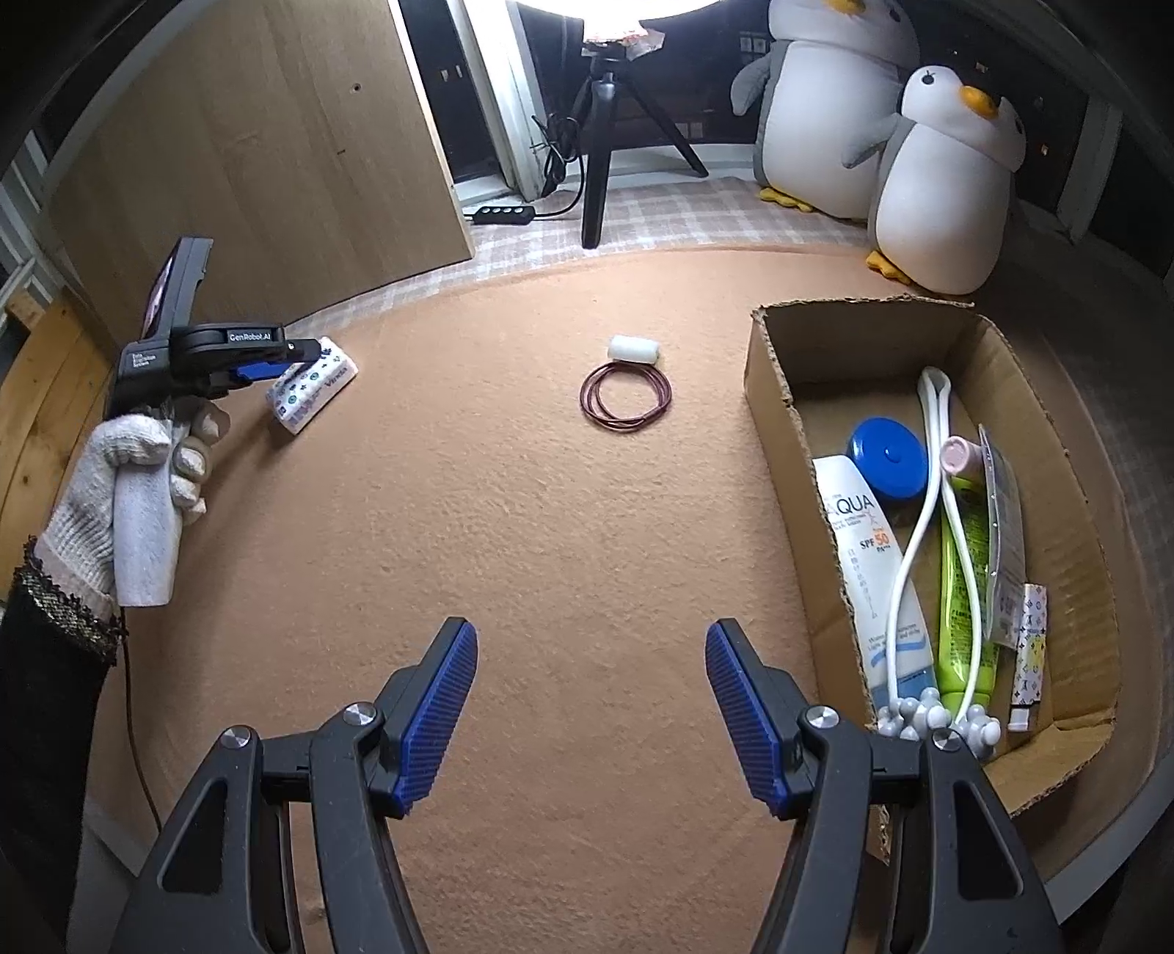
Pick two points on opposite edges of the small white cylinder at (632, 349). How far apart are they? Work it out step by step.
Physical size ≈ 3.3 cm
Endpoints: (607, 347), (659, 352)
Size in pixels = sqrt((659 - 607)^2 + (352 - 347)^2) = 52 px
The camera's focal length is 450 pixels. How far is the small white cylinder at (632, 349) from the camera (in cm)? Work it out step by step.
Distance from the camera = focal length * physical size / size in pixels = 450 * 3.3 / 52 = 28.6 cm
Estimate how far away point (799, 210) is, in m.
0.34
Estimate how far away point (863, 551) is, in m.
0.17
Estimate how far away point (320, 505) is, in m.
0.28
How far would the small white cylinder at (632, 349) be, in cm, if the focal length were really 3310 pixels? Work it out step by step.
Distance from the camera = focal length * physical size / size in pixels = 3310 * 3.3 / 52 = 210.1 cm
